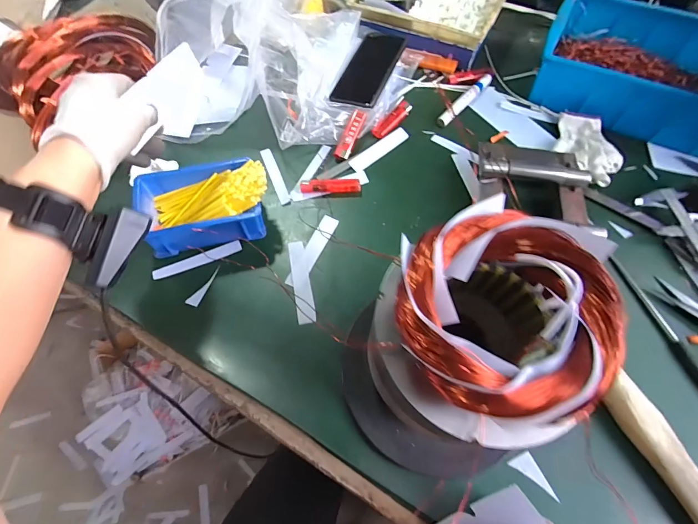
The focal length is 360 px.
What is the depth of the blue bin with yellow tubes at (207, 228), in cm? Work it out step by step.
Opposite edges: (145, 238), (263, 214)
Real span across the view ≈ 15.1 cm
Span in the image = √((263 − 145)² + (238 − 214)²) = 120 px
Distance = focal length × real span ÷ span in the image = 360 × 15.1 ÷ 120 = 45.3 cm
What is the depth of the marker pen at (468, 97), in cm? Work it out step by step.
Opposite edges: (438, 124), (492, 75)
Real span across the view ≈ 11.7 cm
Span in the image = √((492 − 438)² + (124 − 75)²) = 73 px
Distance = focal length × real span ÷ span in the image = 360 × 11.7 ÷ 73 = 57.7 cm
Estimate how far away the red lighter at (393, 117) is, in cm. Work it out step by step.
Opposite edges: (374, 137), (409, 104)
Real span across the view ≈ 7.6 cm
Span in the image = √((409 − 374)² + (137 − 104)²) = 48 px
Distance = focal length × real span ÷ span in the image = 360 × 7.6 ÷ 48 = 57.0 cm
